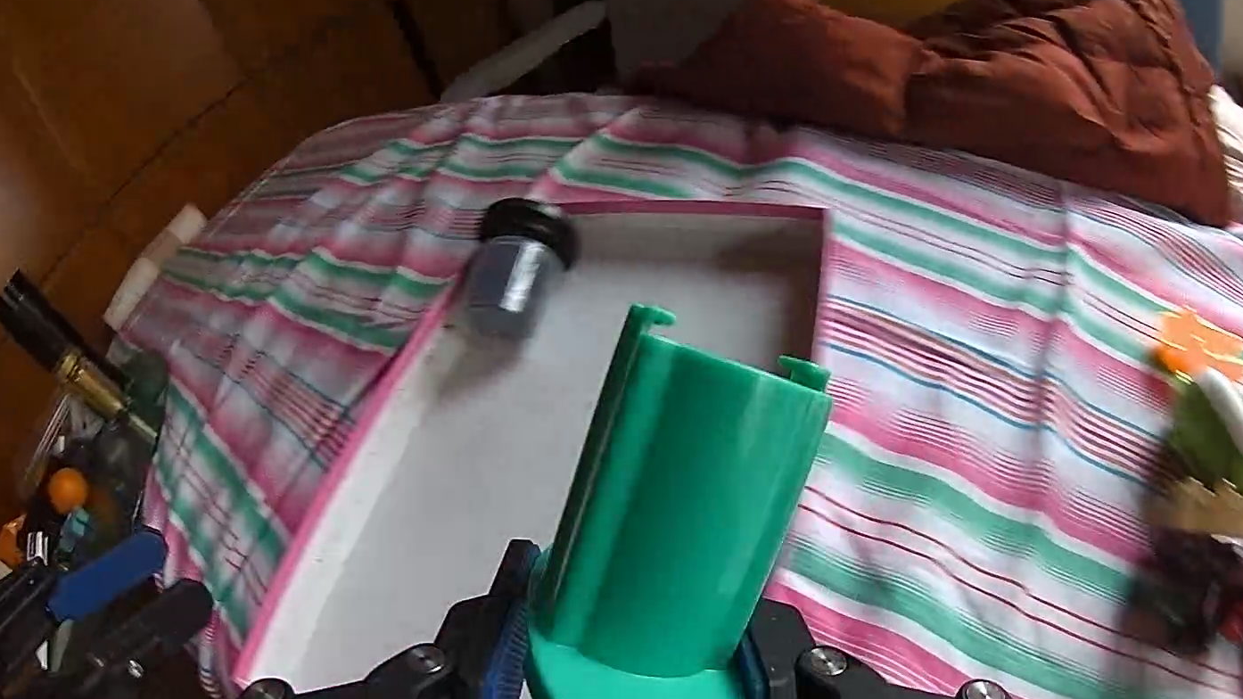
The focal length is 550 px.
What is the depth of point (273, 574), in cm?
23.4
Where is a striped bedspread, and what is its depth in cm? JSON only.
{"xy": [970, 533], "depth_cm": 17.3}
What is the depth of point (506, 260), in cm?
25.5
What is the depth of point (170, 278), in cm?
60.9
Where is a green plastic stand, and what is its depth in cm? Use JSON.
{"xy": [697, 453], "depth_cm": 7.7}
